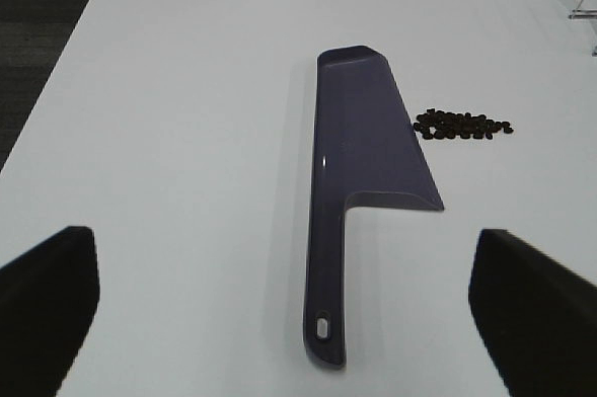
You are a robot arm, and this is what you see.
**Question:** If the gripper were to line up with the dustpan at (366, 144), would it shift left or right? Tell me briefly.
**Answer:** Hmm, right.

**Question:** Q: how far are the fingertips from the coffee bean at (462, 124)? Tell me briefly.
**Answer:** Roughly 423 mm.

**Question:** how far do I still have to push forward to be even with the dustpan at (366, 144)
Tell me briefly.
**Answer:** The dustpan at (366, 144) is 340 mm ahead.

